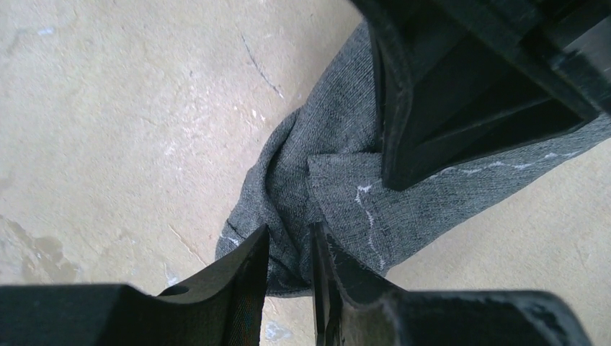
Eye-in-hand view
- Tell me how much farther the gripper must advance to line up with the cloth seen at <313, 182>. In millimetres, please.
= 17
